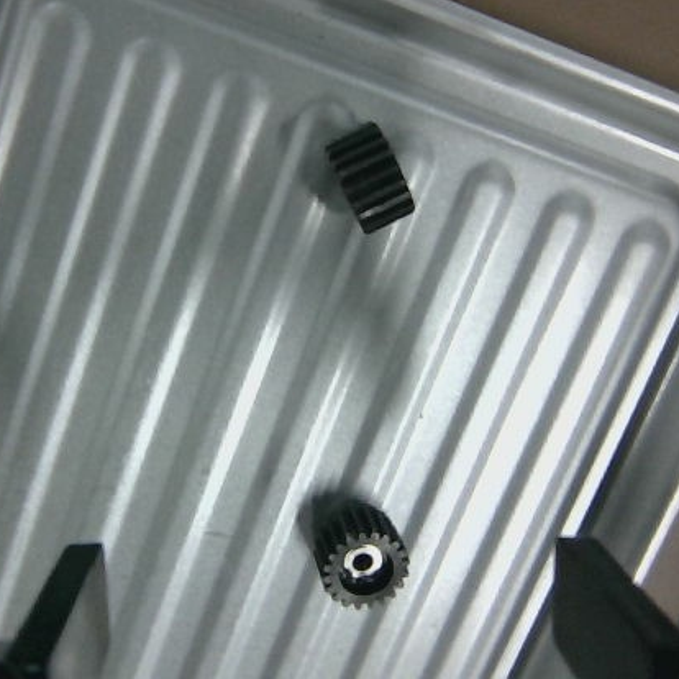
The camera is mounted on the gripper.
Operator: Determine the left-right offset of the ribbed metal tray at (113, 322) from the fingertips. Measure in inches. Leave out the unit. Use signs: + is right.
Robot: -1.9
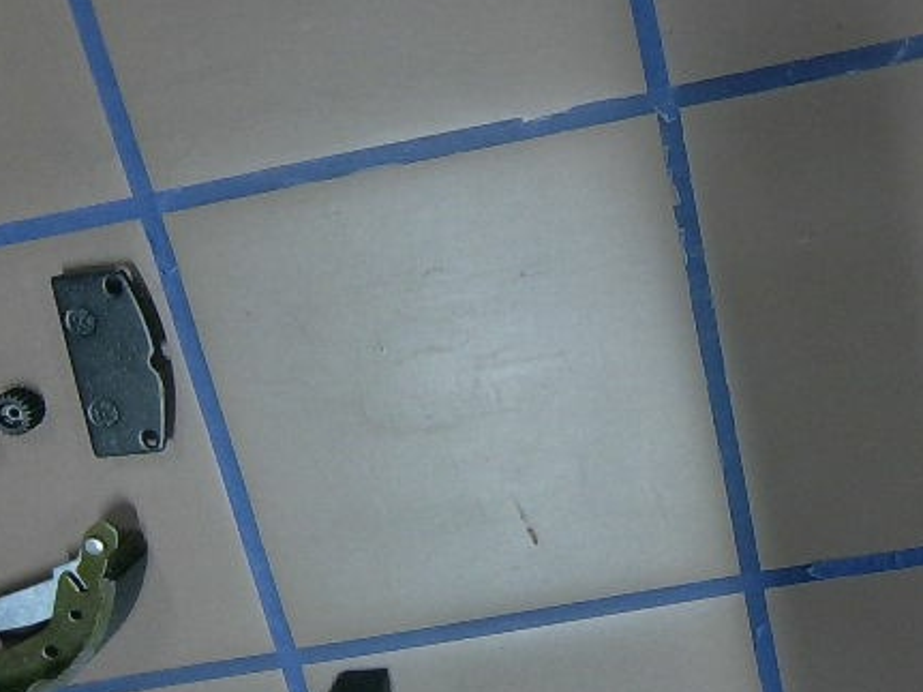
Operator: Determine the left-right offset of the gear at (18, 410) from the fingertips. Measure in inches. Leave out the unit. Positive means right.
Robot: -11.8
